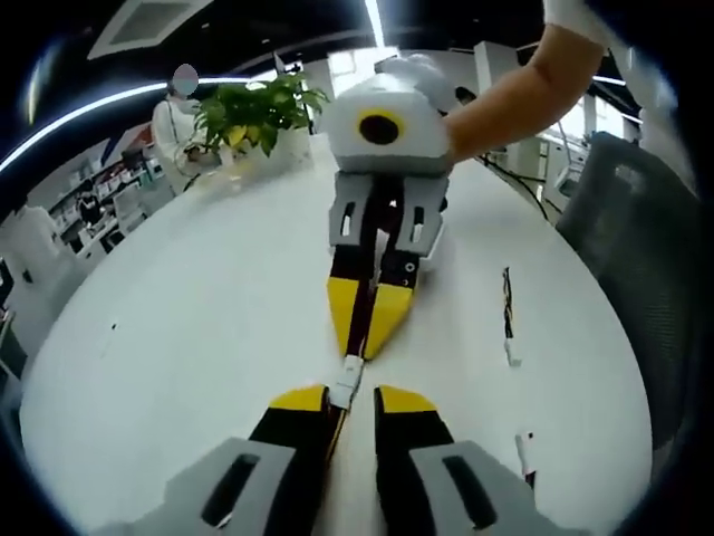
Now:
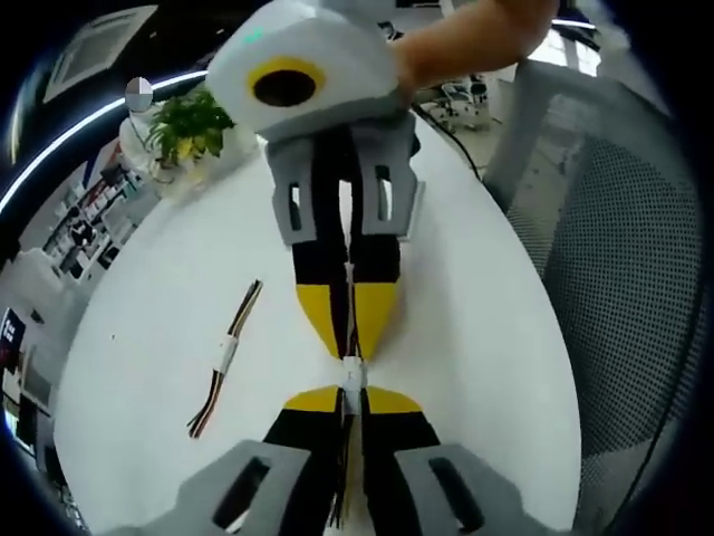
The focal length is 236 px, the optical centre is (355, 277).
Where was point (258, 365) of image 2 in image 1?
hidden
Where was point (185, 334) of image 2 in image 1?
[250, 347]
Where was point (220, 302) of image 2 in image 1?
[312, 310]
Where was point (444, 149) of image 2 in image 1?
[515, 194]
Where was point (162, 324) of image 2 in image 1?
[200, 326]
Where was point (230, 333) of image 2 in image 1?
[351, 353]
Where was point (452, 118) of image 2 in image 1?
hidden
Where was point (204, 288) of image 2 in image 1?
[277, 290]
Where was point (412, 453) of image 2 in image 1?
on the gripper
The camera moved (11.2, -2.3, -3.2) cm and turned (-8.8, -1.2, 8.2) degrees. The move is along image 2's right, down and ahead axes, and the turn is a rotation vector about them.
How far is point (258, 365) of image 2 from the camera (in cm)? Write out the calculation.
Same point in image 1: hidden, so can't triangulate
Depth by eye ≈ 15.7 cm
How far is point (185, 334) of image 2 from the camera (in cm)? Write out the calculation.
Same point in image 1: (250, 347)
Lens distortion: too large to triangulate
Depth by eye ≈ 19.7 cm
